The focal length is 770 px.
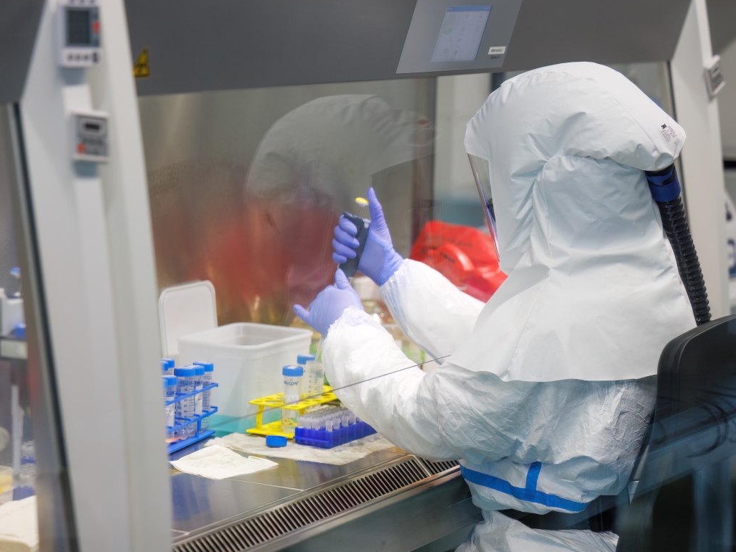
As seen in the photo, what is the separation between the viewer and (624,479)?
1.17 meters

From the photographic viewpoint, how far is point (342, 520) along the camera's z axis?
1.21m

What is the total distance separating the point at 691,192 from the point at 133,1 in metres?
1.36

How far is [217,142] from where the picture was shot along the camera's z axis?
4.99 ft

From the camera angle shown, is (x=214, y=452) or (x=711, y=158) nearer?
(x=214, y=452)

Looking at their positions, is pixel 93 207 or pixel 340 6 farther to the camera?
pixel 340 6

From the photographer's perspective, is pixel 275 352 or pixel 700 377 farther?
pixel 275 352

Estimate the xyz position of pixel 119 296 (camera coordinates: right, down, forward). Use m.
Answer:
(-0.28, 0.02, 0.88)

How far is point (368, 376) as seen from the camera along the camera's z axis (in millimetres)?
1243

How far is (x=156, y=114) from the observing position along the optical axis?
1441 mm

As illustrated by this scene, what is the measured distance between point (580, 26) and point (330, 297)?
2.29 feet

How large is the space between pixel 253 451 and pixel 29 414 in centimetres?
52

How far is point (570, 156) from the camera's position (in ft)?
3.58

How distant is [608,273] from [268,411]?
66 cm

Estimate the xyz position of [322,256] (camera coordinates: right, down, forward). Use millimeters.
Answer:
(-92, -39, 1569)

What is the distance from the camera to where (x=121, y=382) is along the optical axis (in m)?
0.88

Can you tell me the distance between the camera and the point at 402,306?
158 cm

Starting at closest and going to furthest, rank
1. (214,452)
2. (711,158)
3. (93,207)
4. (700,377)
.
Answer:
(93,207), (700,377), (214,452), (711,158)

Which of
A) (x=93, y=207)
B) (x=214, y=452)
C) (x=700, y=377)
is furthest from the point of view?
(x=214, y=452)

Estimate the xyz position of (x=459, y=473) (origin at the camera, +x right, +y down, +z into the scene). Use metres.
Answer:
(0.17, 0.36, 1.39)

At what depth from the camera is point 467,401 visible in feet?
3.65

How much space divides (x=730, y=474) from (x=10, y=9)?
1183 mm

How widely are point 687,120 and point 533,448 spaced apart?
1.00 m
